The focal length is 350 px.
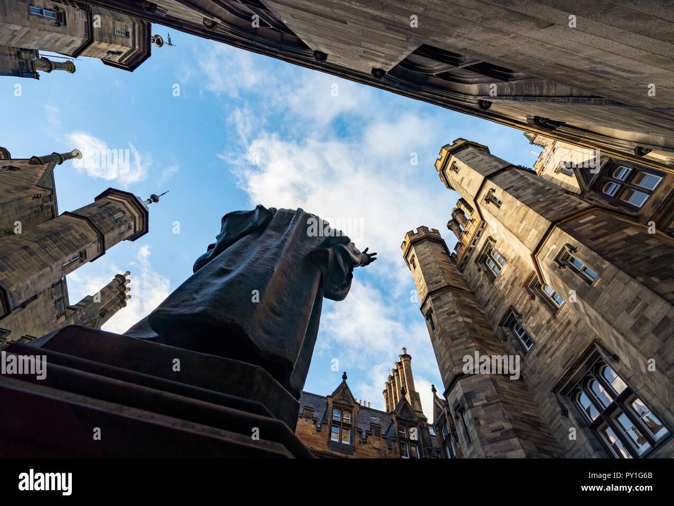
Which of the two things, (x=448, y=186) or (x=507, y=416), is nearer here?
(x=507, y=416)

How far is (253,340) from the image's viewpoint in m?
2.84

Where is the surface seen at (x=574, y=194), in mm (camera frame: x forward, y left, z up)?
(14363, -9824, 2421)

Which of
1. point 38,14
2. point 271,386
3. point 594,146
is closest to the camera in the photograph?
point 271,386

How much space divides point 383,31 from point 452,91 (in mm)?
7117

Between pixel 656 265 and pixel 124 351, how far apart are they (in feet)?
30.6

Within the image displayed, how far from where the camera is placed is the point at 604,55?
12.6 ft

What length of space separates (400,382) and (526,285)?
14060 millimetres

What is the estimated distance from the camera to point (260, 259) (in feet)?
12.6

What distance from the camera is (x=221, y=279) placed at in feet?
10.8

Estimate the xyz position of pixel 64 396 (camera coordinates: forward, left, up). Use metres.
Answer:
(1.56, 1.24, -0.65)

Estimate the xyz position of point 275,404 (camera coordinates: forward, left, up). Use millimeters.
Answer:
(2597, 464, -1137)

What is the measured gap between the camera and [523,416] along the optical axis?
10605 millimetres

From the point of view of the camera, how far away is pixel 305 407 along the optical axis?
15974 millimetres

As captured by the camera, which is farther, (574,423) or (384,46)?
(574,423)

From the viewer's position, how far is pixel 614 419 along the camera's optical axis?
360 inches

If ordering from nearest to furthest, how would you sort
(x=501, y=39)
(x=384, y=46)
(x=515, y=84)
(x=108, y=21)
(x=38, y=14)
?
(x=501, y=39)
(x=384, y=46)
(x=515, y=84)
(x=38, y=14)
(x=108, y=21)

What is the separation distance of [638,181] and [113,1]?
19.5m

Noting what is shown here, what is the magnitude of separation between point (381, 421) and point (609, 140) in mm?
17494

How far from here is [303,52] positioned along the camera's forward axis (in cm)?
1050

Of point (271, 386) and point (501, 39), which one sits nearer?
point (271, 386)

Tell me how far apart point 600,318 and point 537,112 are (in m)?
6.21

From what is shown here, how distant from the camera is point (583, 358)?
10.3 metres
